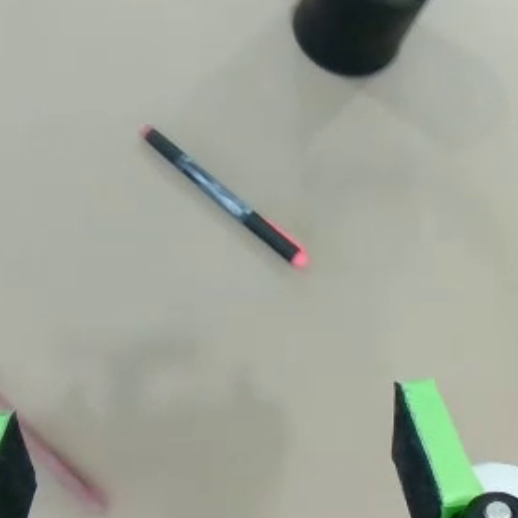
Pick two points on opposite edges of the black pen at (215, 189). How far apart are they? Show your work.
Real span ≈ 13.9 cm
Opposite edges: (141, 129), (305, 263)
Span in pixels = √((305 - 141)² + (263 - 129)²) = 212 px
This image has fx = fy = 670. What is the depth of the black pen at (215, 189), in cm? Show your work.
Depth = focal length · real span / span in pixels = 670 · 13.9 / 212 = 43.9 cm
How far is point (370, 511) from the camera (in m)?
0.401
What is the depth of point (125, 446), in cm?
40.5
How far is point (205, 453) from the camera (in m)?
0.406
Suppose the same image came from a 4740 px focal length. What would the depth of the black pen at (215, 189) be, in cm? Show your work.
Depth = focal length · real span / span in pixels = 4740 · 13.9 / 212 = 310.8 cm
